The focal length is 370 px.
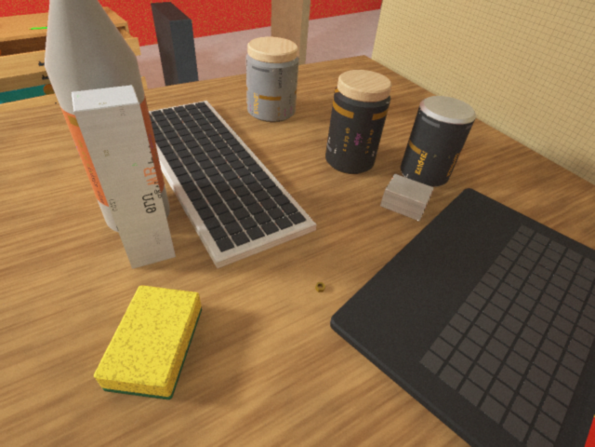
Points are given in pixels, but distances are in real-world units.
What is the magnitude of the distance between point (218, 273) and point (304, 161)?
0.24m

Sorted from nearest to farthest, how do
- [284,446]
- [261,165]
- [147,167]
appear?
[284,446] → [147,167] → [261,165]

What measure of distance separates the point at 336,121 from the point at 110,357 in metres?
0.38

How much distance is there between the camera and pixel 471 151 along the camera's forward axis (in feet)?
2.06

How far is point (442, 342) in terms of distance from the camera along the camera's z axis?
349 mm

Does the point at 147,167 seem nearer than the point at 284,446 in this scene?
No

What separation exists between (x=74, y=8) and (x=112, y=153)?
0.11 metres

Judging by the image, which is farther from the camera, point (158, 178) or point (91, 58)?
point (158, 178)

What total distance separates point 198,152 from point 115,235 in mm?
172

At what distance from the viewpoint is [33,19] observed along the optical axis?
173.3cm

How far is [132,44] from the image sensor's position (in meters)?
1.70

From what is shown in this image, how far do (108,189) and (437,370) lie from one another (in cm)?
33.2

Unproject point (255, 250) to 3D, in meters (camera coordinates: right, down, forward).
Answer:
(-0.048, 0.031, 0.423)

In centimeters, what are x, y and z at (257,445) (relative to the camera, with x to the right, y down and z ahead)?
(-3.1, 17.2, 28.8)

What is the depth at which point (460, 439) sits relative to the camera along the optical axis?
0.30 m

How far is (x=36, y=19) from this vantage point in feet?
5.70

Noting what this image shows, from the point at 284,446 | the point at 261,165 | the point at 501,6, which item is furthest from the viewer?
the point at 501,6

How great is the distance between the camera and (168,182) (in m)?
0.51

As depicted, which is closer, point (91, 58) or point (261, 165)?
point (91, 58)

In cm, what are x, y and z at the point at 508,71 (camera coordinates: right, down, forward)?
(38.3, -27.7, 67.6)

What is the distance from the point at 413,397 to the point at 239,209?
276 mm

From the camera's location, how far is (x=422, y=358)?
0.34 m

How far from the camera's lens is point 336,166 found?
0.55 metres
